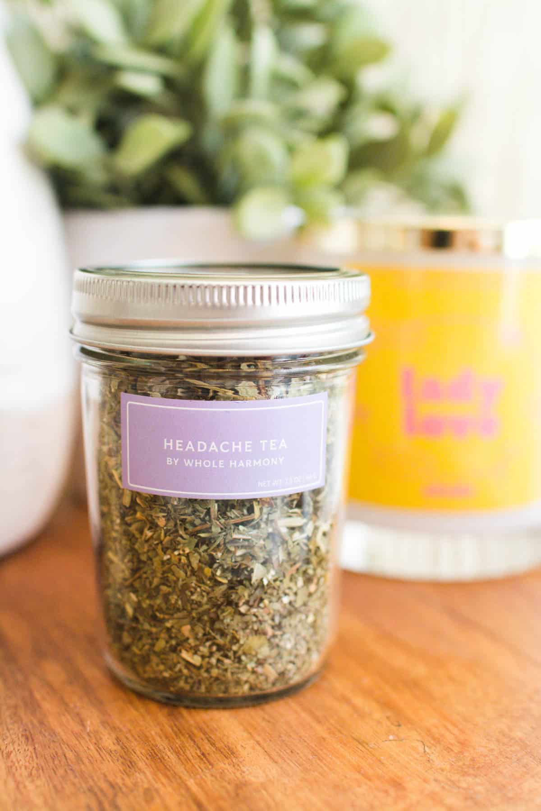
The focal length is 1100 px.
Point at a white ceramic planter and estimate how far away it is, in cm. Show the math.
Position in the image: (165, 237)
Endpoints: (66, 232), (297, 243)
Size in pixels = sqrt((297 - 66)^2 + (243 - 232)^2) = 231 px
True size: about 7.9 cm
Depth = focal length * true size / size in pixels = 1100 * 7.9 / 231 = 37.6 cm
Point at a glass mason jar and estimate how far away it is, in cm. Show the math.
Position in the image: (218, 470)
Endpoints: (215, 704), (218, 266)
Size in pixels = sqrt((218 - 215)^2 + (704 - 266)^2) = 438 px
True size: about 10.7 cm
Depth = focal length * true size / size in pixels = 1100 * 10.7 / 438 = 26.9 cm
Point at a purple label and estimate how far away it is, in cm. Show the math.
Position in the image: (224, 446)
Endpoints: (123, 446), (324, 446)
Size in pixels = 324 - 123 = 201 px
True size: about 4.8 cm
Depth = focal length * true size / size in pixels = 1100 * 4.8 / 201 = 26.3 cm
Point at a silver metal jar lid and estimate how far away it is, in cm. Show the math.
Position in the image: (220, 310)
Endpoints: (74, 307), (363, 310)
Size in pixels = sqrt((363 - 74)^2 + (310 - 307)^2) = 289 px
True size: about 6.8 cm
Depth = focal length * true size / size in pixels = 1100 * 6.8 / 289 = 25.9 cm
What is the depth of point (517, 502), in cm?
35.8
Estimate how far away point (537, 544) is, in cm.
36.8
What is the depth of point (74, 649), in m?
0.308
